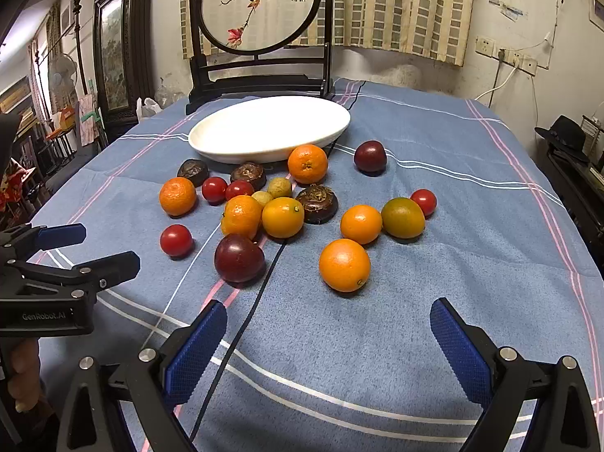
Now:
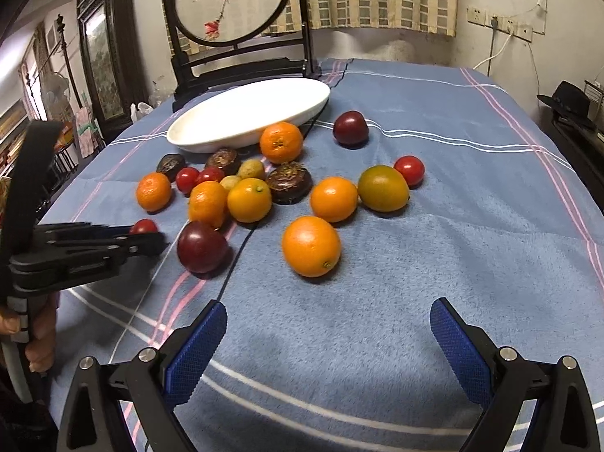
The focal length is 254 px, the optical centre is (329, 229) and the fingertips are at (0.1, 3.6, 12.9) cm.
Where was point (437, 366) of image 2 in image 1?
[447, 369]
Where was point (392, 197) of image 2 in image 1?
[412, 227]
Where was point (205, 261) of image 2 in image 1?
[244, 272]
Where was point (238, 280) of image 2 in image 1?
[274, 291]
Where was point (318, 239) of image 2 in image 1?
[355, 261]
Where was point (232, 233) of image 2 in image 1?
[263, 246]
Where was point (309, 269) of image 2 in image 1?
[345, 285]
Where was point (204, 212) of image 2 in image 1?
[241, 225]
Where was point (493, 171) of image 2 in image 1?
[493, 206]
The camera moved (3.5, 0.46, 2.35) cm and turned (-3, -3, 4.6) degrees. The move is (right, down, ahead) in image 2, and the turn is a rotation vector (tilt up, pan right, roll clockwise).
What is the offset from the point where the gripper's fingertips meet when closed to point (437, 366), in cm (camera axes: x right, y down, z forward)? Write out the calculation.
Match in image 1: (447, 369)
Lens distortion: too large to triangulate
Estimated depth ≈ 11.8 cm
Right of the camera ≈ 6.1 cm
Down from the camera ≈ 7.7 cm
Offset = (right, down, depth) - fingertips = (6.1, 7.7, 11.8) - (0.1, 3.6, 12.9) = (6.0, 4.1, -1.1) cm
Between the fingers? no
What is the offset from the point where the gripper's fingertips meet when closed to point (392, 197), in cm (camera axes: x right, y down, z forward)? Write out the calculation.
Match in image 1: (412, 227)
Lens distortion: too large to triangulate
Estimated depth ≈ 18.6 cm
Right of the camera = (x - centre x) · depth / focal length = (392 - 329) · 18.6 / 254 = 4.6 cm
Down from the camera = (y - centre y) · depth / focal length = (197 - 229) · 18.6 / 254 = -2.3 cm
Offset = (right, down, depth) - fingertips = (4.6, -2.3, 18.6) - (0.1, 3.6, 12.9) = (4.5, -5.9, 5.7) cm
Between the fingers? no
